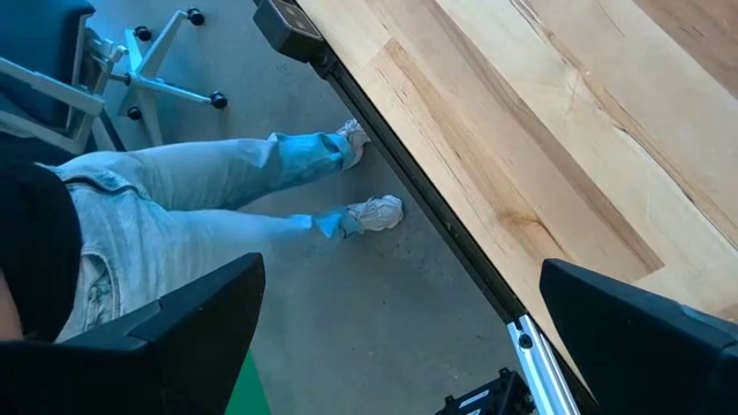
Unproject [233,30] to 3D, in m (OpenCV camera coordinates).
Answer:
(-0.602, -0.752, 1.575)

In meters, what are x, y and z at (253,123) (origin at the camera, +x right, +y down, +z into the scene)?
(-0.512, -0.353, 1.561)

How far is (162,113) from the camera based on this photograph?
185.7 centimetres

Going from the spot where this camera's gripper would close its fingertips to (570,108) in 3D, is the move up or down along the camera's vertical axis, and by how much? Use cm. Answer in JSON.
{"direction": "up", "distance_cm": 9.0}

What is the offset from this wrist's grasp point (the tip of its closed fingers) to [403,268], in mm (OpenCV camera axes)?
(80, 180, 1147)

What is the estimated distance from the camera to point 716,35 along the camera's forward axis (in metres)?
0.227

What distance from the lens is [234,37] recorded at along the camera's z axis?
1574mm

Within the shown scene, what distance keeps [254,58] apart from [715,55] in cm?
156.9

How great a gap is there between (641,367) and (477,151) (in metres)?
0.245

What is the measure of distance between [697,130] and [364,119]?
0.807ft

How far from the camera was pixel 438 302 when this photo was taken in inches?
47.37

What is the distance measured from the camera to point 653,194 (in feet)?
0.820

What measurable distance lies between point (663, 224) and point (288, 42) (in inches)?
12.50

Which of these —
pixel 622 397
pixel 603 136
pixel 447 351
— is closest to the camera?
pixel 622 397

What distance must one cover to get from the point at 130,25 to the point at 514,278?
2.321 meters

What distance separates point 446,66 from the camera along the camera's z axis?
30.9cm

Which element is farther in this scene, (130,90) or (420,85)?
(130,90)

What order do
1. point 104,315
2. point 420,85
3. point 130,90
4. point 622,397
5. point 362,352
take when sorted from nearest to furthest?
1. point 622,397
2. point 420,85
3. point 104,315
4. point 362,352
5. point 130,90

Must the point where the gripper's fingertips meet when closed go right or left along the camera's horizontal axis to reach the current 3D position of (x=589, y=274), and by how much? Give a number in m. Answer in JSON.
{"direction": "right", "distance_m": 0.042}

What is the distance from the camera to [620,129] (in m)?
0.255

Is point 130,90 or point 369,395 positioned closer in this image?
point 369,395

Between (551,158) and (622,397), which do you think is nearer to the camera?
(622,397)

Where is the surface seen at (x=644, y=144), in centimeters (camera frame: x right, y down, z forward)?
(18.0, -4.3, 25.0)

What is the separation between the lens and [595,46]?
0.846 feet

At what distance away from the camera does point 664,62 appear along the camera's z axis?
0.789 ft

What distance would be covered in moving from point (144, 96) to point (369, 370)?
5.217ft

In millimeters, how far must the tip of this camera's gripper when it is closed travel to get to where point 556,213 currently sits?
212
